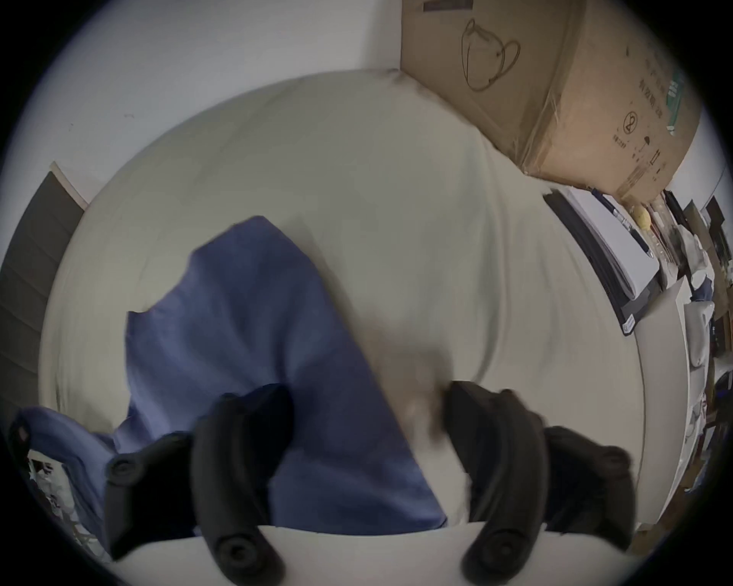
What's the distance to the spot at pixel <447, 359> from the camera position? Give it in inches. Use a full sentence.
Looking through the camera, the spot at pixel <447, 359> is about 3.7 inches away.
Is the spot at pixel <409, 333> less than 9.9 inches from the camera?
yes
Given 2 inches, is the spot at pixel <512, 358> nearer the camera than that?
no
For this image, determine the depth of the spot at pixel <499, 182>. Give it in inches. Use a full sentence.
From where the picture was taken, the spot at pixel <499, 182> is about 5.9 inches away.
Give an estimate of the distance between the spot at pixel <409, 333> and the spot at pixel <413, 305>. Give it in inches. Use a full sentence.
The vector from the spot at pixel <409, 333> to the spot at pixel <413, 305> has a length of 0.6 inches.
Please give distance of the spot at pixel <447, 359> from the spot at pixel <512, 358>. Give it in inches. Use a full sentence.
A string stretched from the spot at pixel <447, 359> to the spot at pixel <512, 358> would measure 1.5 inches.
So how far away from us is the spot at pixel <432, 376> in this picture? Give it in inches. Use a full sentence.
Looking through the camera, the spot at pixel <432, 376> is about 3.6 inches away.
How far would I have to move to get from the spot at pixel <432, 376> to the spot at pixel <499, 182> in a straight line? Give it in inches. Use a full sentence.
The distance separating the spot at pixel <432, 376> and the spot at pixel <499, 182> is roughly 6.7 inches.
